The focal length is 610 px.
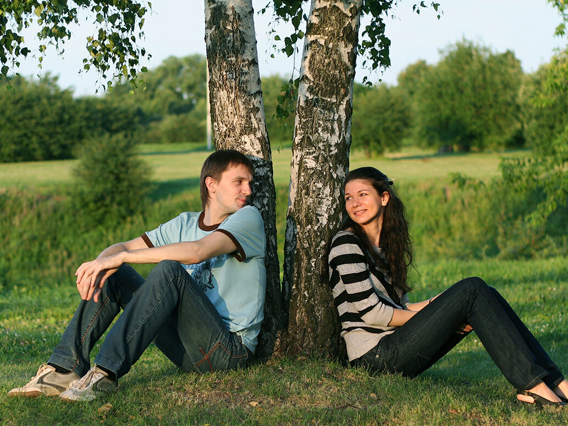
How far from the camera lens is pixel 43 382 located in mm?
3510

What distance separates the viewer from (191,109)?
64435 millimetres

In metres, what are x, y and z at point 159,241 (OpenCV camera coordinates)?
(-0.85, 0.19, 4.17)

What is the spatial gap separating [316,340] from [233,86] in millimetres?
1919

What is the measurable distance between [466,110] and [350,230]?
35.7 m

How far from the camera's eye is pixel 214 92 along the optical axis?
4431 millimetres

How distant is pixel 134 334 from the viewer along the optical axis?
11.4 ft

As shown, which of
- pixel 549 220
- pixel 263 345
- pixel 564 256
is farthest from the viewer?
pixel 549 220

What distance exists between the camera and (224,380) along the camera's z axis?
384 cm

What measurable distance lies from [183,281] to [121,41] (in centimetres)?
304

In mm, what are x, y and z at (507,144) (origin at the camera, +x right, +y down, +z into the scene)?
(14615, -4473, 39370)

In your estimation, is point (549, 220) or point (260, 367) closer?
point (260, 367)

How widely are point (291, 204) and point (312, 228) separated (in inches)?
9.2

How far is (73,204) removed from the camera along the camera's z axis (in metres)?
18.6

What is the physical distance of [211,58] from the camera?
4412 mm

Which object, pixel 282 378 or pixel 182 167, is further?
pixel 182 167

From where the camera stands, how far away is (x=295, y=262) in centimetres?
438

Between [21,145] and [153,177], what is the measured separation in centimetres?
992

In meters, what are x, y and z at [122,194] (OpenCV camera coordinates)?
(-4.98, -0.56, 18.91)

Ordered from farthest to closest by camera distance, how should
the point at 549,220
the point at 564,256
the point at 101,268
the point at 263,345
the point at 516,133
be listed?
1. the point at 516,133
2. the point at 549,220
3. the point at 564,256
4. the point at 263,345
5. the point at 101,268

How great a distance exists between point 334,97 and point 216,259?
143cm

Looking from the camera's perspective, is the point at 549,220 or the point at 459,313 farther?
the point at 549,220

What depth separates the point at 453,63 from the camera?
128 feet
